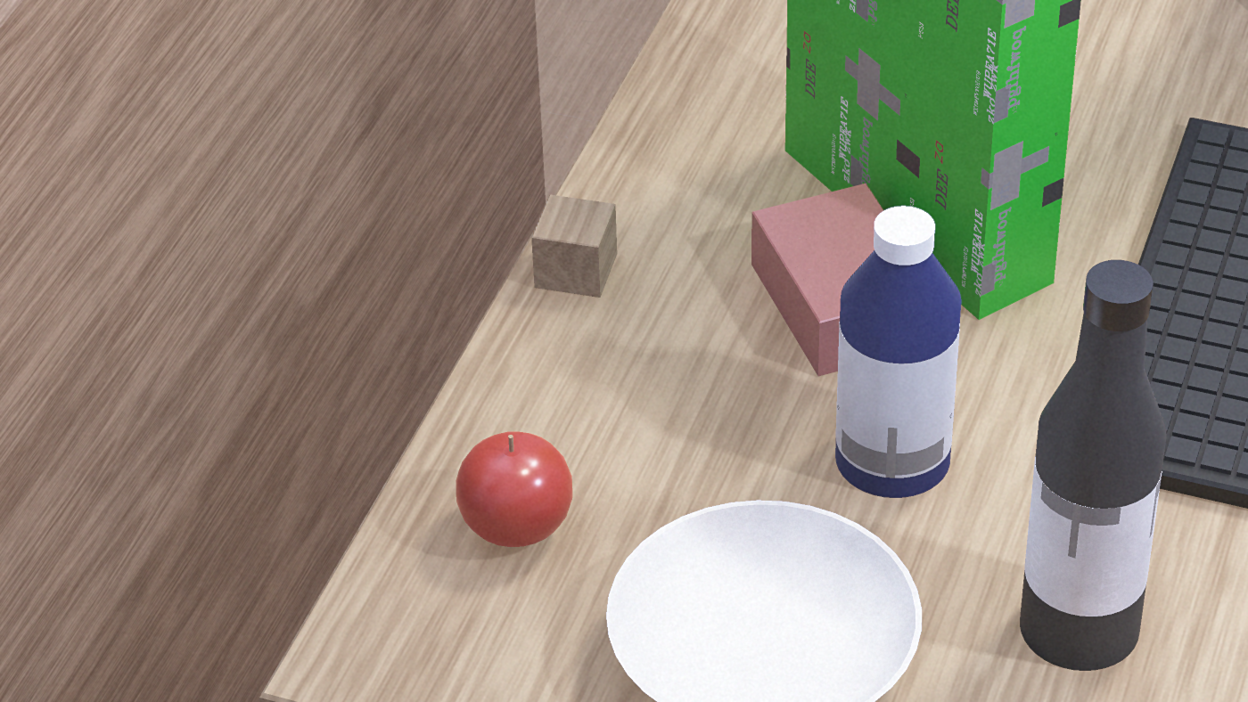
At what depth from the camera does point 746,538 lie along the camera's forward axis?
5.083 feet

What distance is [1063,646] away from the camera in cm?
149.4

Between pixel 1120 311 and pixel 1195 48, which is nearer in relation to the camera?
pixel 1120 311

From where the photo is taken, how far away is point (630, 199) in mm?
1779

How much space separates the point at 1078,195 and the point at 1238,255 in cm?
11.1

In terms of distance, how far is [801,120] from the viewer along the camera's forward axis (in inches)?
69.90

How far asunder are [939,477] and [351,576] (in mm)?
313

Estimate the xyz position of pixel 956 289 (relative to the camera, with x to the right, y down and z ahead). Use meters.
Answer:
(0.169, -0.031, 1.539)

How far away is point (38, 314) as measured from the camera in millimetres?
1585

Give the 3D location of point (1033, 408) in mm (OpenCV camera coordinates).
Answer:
(222, 31, 1641)

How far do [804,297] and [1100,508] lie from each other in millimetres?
279

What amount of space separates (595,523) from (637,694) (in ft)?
0.394

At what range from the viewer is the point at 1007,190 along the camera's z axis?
1.639 metres

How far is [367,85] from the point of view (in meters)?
1.958

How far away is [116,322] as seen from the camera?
1677 mm

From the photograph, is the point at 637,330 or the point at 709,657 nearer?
the point at 709,657

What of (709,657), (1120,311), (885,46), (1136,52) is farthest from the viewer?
(1136,52)
